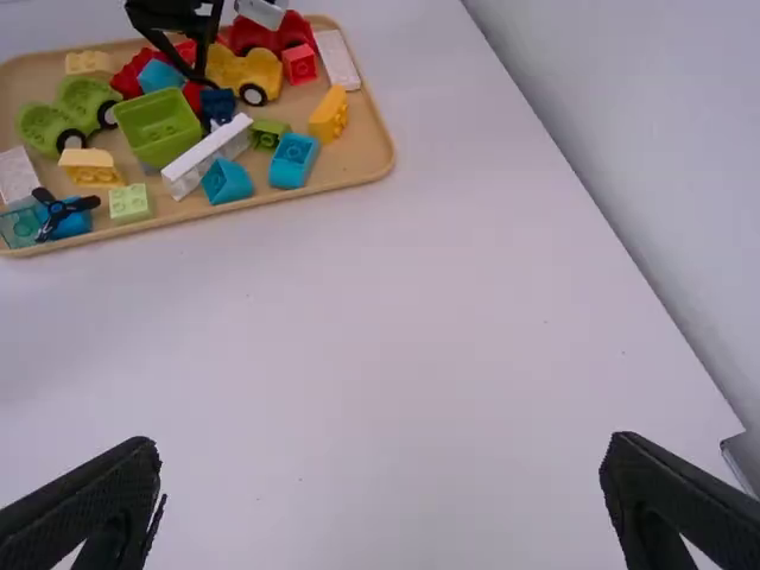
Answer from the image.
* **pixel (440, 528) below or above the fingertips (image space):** below
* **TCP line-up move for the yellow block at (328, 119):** 0.054 m left; 0.025 m up
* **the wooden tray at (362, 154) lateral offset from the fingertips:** 0.022 m left
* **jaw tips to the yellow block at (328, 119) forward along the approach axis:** 0.410 m
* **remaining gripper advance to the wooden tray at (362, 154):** 0.417 m
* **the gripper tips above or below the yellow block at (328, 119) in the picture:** below
